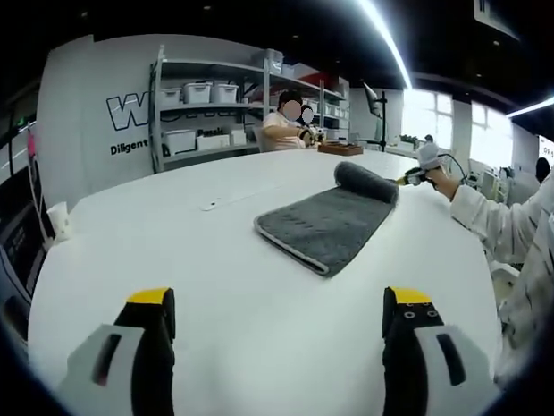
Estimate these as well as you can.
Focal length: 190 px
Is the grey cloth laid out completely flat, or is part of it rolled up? Partly rolled up
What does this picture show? A wide-angle view of a large white table with a dark grey cloth on it, two gripper parts in the foreground, and people and storage shelves in the background.
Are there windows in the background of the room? Yes, there are bright windows in the background.
Estimate how far from the lens the tabletop at column 212, row 261 is. [centimetres] Digits only. 24.5
Please verify whether the lens is less than 20 centimetres from the towel at column 332, row 221. no
